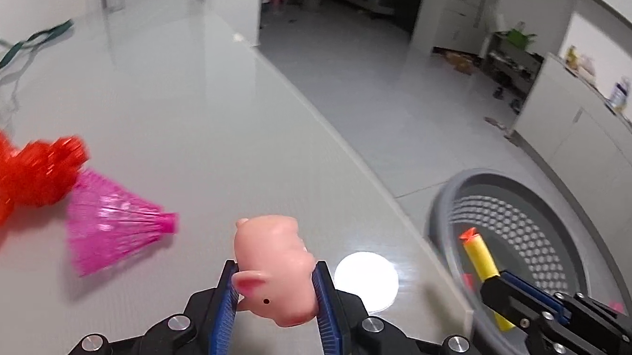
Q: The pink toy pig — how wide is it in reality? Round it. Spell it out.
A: one inch
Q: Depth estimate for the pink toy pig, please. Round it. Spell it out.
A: four inches
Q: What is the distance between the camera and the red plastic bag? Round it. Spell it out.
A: six inches
